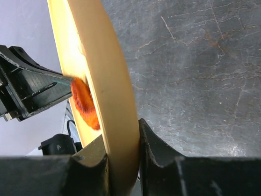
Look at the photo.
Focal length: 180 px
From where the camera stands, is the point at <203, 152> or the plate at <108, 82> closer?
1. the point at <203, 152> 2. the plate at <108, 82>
2. the plate at <108, 82>
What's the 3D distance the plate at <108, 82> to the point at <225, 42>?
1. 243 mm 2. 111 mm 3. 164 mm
1. 243 mm
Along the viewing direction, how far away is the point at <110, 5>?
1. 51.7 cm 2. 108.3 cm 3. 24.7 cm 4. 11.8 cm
1. 51.7 cm
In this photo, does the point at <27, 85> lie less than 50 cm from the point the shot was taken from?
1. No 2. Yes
2. Yes
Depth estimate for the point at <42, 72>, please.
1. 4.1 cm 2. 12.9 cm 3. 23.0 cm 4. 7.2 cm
3. 23.0 cm
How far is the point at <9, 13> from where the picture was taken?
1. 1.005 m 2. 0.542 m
2. 0.542 m
